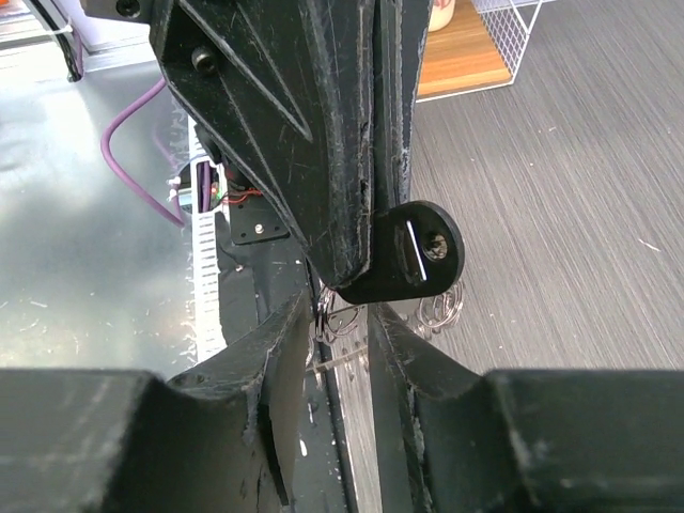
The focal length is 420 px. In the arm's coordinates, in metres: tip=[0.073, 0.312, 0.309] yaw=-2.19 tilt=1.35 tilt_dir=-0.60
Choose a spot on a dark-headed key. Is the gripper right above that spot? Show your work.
Dark-headed key: at (415, 247)
Going straight down, the gripper lands at: (335, 306)
Offset right in the picture ≈ 0.022 m
Offset up in the picture ≈ -0.007 m (measured in the arm's xy plane; from this camera angle, the point appears above the landing spot)
Picture right, in the arm's axes = (cos(yaw), sin(yaw)) = (cos(-2.19), sin(-2.19)) = (-0.580, -0.814)
Picture up, in the arm's axes = (-sin(yaw), cos(yaw)) = (0.814, -0.580)
Move = offset right × picture right + offset up × picture up = 0.022 × (-0.580, -0.814) + (-0.007) × (0.814, -0.580) = (-0.018, -0.014) m
Target = tip + move = (0.073, 0.312) + (-0.018, -0.014) = (0.055, 0.298) m
Distance to move = √((-0.018)² + (-0.014)²) = 0.023 m
Lined up (within 0.02 m)? 0.023 ≥ 0.02, so no
